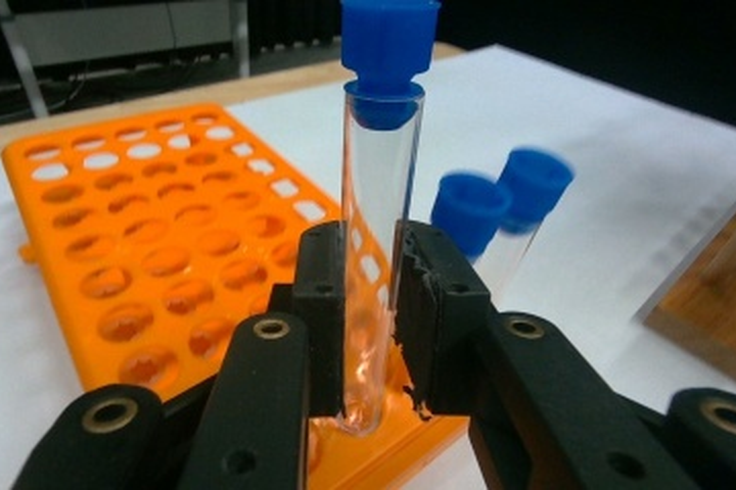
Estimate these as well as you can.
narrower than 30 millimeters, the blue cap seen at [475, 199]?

Yes.

